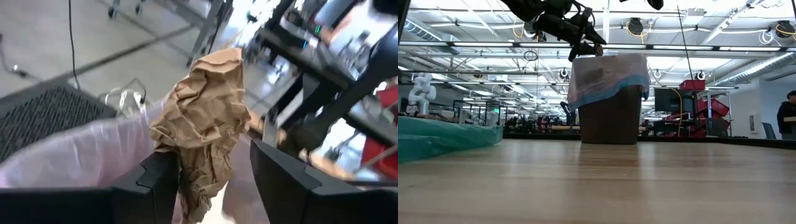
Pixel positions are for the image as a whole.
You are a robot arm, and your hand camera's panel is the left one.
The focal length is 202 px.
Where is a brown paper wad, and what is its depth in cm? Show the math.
Location: (205, 124)
Opposite edges: (158, 117), (234, 144)
Apparent size = √((234 - 158)² + (144 - 117)²) = 81 px
Actual size ≈ 3.6 cm
Depth = focal length · actual size / apparent size = 202 · 3.6 / 81 = 9.0 cm
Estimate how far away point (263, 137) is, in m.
0.647
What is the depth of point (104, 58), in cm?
189.3
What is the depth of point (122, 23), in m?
2.533
